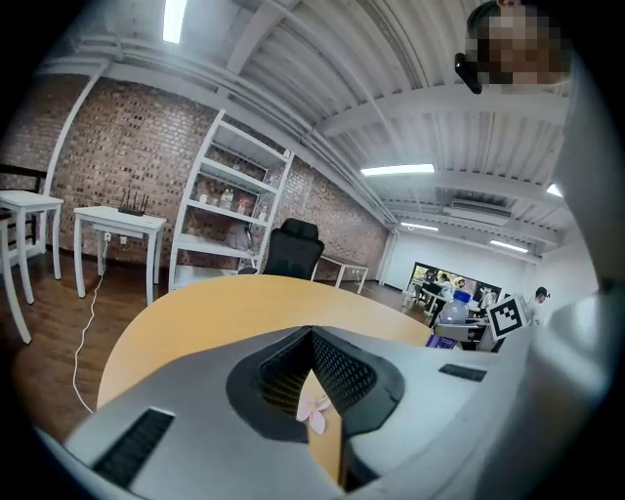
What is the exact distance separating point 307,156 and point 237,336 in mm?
2999

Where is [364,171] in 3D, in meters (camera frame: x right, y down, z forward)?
(0.888, -1.366, 2.301)

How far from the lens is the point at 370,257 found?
5405 millimetres

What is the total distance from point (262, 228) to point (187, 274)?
4.241 ft

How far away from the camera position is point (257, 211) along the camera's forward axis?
2.151 meters

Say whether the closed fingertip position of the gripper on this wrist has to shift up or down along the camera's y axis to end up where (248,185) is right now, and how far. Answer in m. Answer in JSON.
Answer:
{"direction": "up", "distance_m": 0.865}

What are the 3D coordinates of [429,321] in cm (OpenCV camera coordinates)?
(264.4, 162.7, 267.8)

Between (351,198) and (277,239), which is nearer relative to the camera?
(277,239)

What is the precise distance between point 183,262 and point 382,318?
2306 millimetres

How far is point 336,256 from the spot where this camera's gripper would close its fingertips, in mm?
3699

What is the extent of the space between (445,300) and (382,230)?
14.953ft

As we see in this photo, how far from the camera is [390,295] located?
4.263 meters

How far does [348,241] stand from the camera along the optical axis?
4.120 m

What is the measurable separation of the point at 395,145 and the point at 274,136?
2.015m

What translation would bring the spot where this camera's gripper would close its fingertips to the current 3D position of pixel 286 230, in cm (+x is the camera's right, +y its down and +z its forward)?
(-24.4, -22.8, 118.9)

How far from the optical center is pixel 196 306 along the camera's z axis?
315 mm

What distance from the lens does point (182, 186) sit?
4.728ft

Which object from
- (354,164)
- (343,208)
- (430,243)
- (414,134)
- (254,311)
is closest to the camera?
(254,311)

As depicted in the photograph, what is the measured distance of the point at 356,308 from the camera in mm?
631

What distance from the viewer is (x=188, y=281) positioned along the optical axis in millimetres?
1315

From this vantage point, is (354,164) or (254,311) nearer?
(254,311)

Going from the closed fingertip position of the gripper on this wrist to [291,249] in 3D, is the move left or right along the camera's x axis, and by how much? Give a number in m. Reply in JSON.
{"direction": "left", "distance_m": 0.198}

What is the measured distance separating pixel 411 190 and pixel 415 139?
1909 millimetres

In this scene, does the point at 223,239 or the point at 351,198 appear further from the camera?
the point at 351,198

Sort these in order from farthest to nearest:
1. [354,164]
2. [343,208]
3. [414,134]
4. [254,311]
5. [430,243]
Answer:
1. [430,243]
2. [343,208]
3. [354,164]
4. [414,134]
5. [254,311]

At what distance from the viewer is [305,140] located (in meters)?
2.115

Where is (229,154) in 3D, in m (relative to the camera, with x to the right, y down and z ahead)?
(-1.168, -1.350, 1.712)
